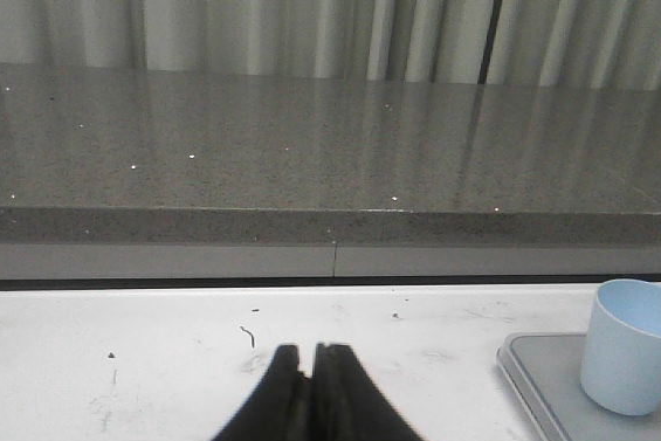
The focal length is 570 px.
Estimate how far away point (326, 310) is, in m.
0.60
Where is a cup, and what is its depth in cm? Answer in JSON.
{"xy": [637, 351], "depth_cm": 40.0}
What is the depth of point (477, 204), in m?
0.63
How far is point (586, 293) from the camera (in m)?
0.67
